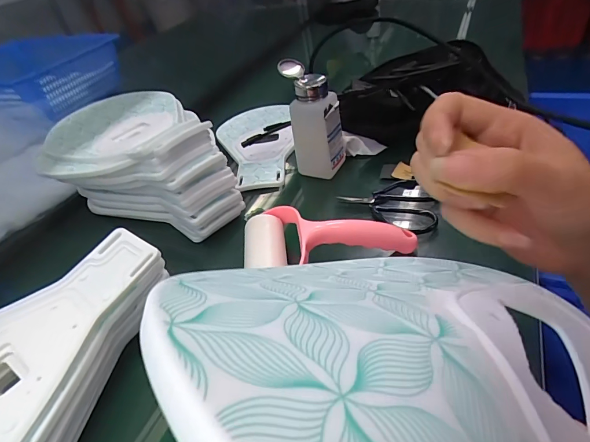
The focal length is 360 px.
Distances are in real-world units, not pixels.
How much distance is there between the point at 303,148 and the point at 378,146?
12.6 cm

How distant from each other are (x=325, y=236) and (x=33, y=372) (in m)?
0.256

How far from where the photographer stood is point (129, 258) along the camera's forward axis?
33.7 cm

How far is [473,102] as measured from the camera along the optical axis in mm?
180

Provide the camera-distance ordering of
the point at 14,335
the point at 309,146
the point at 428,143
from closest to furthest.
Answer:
the point at 428,143 < the point at 14,335 < the point at 309,146

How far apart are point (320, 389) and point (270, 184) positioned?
444 millimetres

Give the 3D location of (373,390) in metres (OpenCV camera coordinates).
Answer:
(0.016, 0.033, 0.070)

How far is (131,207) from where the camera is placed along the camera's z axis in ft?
1.583

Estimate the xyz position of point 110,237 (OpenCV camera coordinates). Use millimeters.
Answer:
(-179, 16, 357)

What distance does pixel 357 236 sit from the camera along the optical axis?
1.146 ft

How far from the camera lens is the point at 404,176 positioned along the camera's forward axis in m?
0.469

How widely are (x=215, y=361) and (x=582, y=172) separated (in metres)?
0.172

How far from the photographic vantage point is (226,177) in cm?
42.0

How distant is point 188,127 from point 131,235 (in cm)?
12.3

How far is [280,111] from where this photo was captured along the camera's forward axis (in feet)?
2.204

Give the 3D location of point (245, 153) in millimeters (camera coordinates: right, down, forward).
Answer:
(-77, -106, 567)

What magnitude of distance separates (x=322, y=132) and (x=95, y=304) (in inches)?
12.09

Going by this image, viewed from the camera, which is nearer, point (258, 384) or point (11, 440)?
point (258, 384)

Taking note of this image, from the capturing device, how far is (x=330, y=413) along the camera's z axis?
0.062 meters

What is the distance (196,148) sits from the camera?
38.6 centimetres

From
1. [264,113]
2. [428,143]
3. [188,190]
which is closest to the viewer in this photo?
[428,143]

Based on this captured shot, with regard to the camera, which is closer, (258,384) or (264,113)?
(258,384)

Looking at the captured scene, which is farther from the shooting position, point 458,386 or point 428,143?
point 428,143
